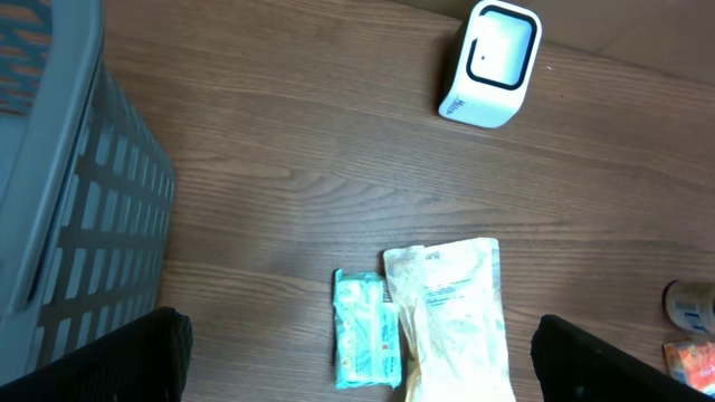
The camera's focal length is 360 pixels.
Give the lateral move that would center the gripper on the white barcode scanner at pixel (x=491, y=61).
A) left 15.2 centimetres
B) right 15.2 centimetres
B
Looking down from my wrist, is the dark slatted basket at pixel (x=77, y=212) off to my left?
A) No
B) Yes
B
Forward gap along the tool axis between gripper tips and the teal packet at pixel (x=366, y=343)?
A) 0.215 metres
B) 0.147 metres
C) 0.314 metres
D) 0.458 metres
A
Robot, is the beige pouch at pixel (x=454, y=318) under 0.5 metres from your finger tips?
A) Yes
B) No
A
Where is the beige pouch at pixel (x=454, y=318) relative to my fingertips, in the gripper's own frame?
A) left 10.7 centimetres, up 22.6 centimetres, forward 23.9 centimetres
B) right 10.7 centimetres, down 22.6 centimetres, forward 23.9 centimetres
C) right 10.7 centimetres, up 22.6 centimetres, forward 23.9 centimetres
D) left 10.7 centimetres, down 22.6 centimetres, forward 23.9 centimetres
B
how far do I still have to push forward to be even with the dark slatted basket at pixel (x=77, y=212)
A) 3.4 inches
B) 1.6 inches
A
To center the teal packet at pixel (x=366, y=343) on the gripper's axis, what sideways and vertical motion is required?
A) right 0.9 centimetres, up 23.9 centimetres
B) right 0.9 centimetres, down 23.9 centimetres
B
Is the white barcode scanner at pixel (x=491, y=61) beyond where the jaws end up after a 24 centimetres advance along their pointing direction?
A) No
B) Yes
B
